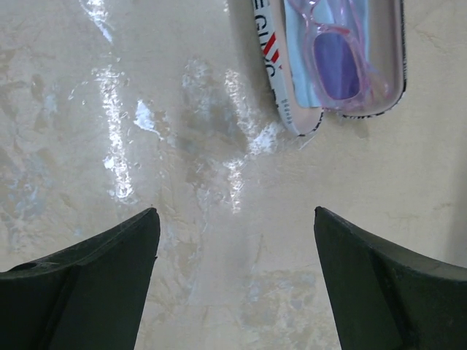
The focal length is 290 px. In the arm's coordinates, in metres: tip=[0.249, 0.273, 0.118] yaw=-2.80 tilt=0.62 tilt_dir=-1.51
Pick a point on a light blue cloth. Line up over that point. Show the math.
Light blue cloth: at (307, 98)
Going straight down, the gripper lands at: (213, 165)
Offset right in the picture ≈ 0.071 m
Offset up in the picture ≈ 0.056 m
Picture right, in the arm's axes = (cos(yaw), sin(yaw)) = (cos(-2.80), sin(-2.80)) = (-0.942, -0.335)
Picture up, in the arm's axes = (-sin(yaw), cos(yaw)) = (0.335, -0.942)
Move = offset right × picture right + offset up × picture up = 0.071 × (-0.942, -0.335) + 0.056 × (0.335, -0.942) = (-0.048, -0.077) m
Target = tip + move = (0.249, 0.273) + (-0.048, -0.077) = (0.201, 0.196) m
Length of the move = √((-0.048)² + (-0.077)²) = 0.091 m
Lined up before the move (within 0.02 m)? 0.091 ≥ 0.02, so no
